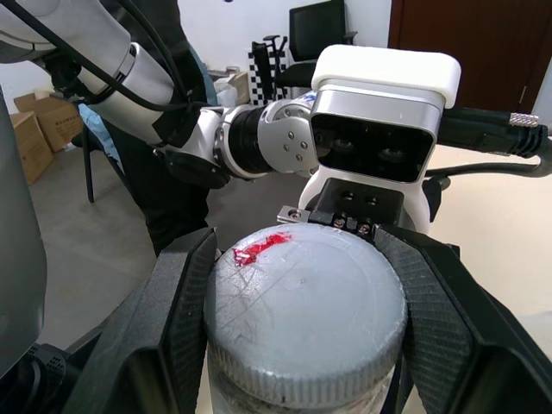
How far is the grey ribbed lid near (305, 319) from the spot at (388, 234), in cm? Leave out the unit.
3.5
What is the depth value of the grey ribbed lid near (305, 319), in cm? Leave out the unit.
7.2
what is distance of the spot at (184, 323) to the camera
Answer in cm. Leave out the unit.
6.5
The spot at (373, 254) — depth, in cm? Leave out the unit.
8.6
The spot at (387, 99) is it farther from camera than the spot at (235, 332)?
Yes
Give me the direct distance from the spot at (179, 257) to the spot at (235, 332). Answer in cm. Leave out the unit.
2.0
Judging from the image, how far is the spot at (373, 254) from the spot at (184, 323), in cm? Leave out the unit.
4.9
